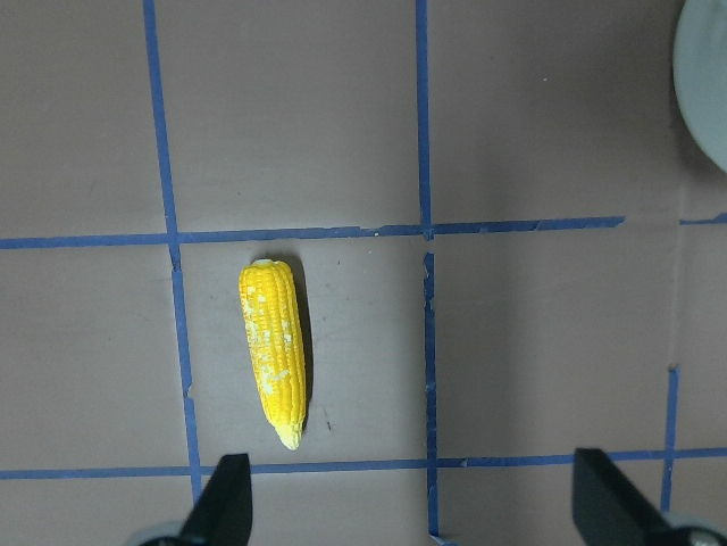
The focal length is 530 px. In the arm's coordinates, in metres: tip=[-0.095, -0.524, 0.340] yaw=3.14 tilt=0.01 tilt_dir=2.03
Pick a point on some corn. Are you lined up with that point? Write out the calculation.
Corn: pixel (268, 302)
Spot straight below the gripper: (380, 289)
Offset right in the image ≈ -0.099 m
Offset up in the image ≈ -0.001 m
Image right, in the arm's axes = (cos(yaw), sin(yaw)) = (cos(3.14), sin(3.14)) = (-1.000, 0.002)
Image up, in the arm's axes = (-sin(yaw), cos(yaw)) = (-0.002, -1.000)
Move = offset right * image right + offset up * image up = -0.099 * (-1.000, 0.002) + (-0.001) * (-0.002, -1.000) = (0.099, 0.001) m
Goal = tip + move = (-0.095, -0.524) + (0.099, 0.001) = (0.004, -0.523) m
Length of the move = sqrt(0.099^2 + 0.001^2) = 0.099 m
Lined up (within 0.02 m)? 0.099 >= 0.02, so no
